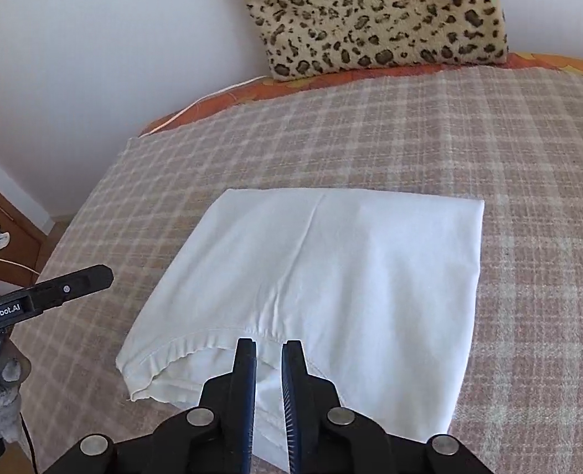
How far away does the spot at column 214, row 434 sit from the point where this was shot? Round it. Answer in a sentence.
=> In this image, the depth of the spot at column 214, row 434 is roughly 0.07 m.
Depth of the spot at column 247, row 412 from the viewer? Round it. Answer in a sentence.
=> From the lens, the spot at column 247, row 412 is about 0.08 m away.
Find the distance between the spot at column 45, row 68 and the camera. Round it. Answer in a sentence.
=> The camera's distance to the spot at column 45, row 68 comes out to 0.68 m.
Relative to the camera, is the spot at column 188, row 83 farther off than the spot at column 55, row 428?
=> Yes
What is the distance between the camera and the spot at column 442, row 256? Round it. Answer in a sentence.
=> In this image, the depth of the spot at column 442, row 256 is roughly 0.21 m.
Less than 0.1 m between the lens and the spot at column 194, row 307?
=> No
Next, the distance between the spot at column 188, row 83 and the spot at column 45, row 68. Round it. Answer in a sentence.
=> From the spot at column 188, row 83 to the spot at column 45, row 68 it is 0.48 m.
